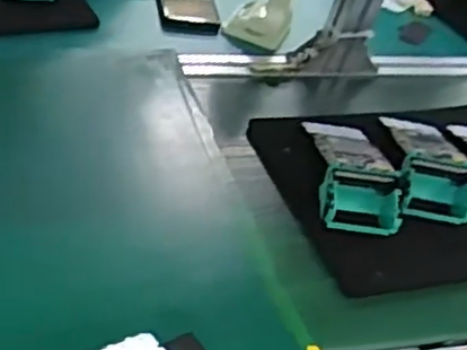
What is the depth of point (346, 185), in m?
0.682
